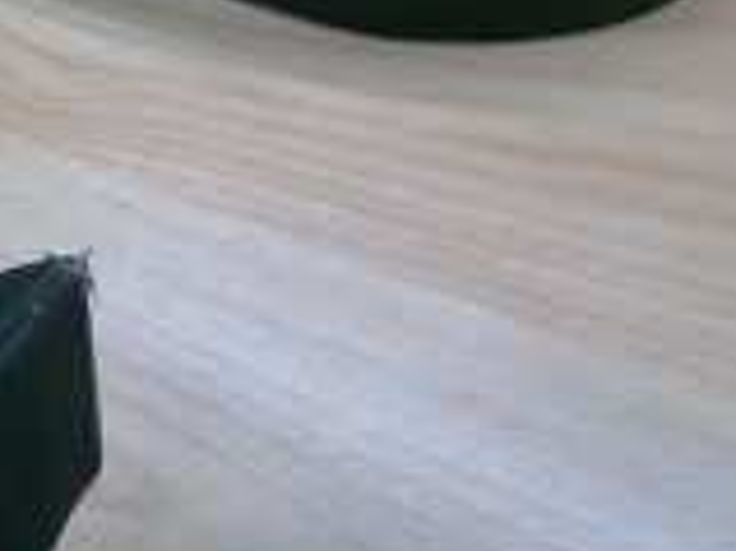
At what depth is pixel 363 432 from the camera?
14.2 centimetres

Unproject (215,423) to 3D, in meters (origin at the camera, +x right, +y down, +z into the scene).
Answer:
(-0.022, 0.021, 0.142)

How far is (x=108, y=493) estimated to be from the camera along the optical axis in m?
0.136

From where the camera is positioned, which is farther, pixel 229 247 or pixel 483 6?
pixel 483 6

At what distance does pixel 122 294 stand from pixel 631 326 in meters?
0.078

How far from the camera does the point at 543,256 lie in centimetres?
16.0

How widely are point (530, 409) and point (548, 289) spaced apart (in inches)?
0.85

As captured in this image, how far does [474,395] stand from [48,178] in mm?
80

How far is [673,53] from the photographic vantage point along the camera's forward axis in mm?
187

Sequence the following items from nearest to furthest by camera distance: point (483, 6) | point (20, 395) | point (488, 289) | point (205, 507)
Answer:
point (20, 395) < point (205, 507) < point (488, 289) < point (483, 6)

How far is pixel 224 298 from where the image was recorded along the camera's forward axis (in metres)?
0.155

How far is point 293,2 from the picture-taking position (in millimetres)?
189

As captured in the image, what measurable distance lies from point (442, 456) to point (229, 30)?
0.095 meters

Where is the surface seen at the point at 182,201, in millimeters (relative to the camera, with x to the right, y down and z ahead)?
(-30, -12, 166)

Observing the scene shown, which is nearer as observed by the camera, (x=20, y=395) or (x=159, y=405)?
(x=20, y=395)

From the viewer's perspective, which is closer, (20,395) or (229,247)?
(20,395)

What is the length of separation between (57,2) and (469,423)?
11.7cm

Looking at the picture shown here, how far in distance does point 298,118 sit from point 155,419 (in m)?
0.062

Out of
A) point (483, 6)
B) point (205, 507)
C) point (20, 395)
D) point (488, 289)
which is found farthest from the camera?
point (483, 6)

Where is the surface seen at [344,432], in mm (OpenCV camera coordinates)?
(-3, 22, 142)

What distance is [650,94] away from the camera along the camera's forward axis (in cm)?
18.1

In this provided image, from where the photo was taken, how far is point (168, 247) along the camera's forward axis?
0.526 feet

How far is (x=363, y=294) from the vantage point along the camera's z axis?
6.13 inches
